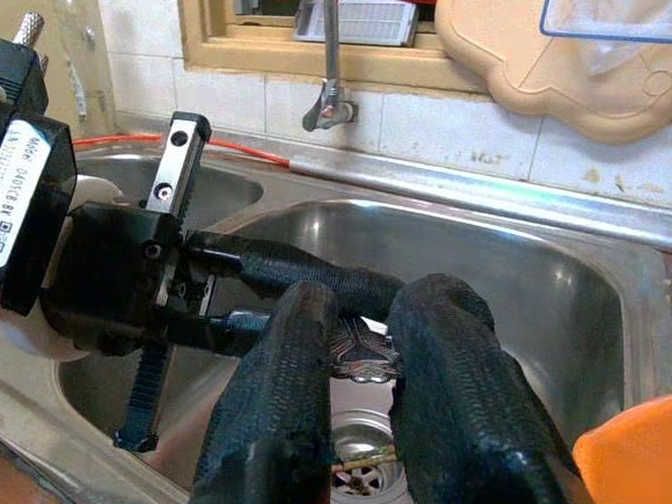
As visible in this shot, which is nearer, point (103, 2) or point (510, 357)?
point (510, 357)

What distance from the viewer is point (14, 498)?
20.1 centimetres

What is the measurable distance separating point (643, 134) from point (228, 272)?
1.464ft

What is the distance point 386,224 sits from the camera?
0.520 m

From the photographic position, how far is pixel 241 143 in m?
0.684

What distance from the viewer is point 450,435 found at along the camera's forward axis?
0.063 metres

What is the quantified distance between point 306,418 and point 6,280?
0.295 ft

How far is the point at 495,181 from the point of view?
52.7 centimetres

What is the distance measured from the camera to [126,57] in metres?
0.780

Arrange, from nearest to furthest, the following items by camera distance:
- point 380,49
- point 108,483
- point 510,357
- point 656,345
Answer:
point 510,357
point 108,483
point 656,345
point 380,49

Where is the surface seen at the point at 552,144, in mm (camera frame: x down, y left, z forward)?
(-114, -228, 494)

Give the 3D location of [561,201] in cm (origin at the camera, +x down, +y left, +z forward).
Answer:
(-5.3, -23.5, 49.0)

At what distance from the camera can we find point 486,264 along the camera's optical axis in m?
0.474

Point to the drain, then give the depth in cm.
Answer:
(362, 457), 41.6 cm

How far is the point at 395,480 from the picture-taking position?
39.9cm

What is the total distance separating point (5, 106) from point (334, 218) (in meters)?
0.428

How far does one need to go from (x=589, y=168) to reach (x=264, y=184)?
363mm

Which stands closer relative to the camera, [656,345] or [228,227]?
[656,345]
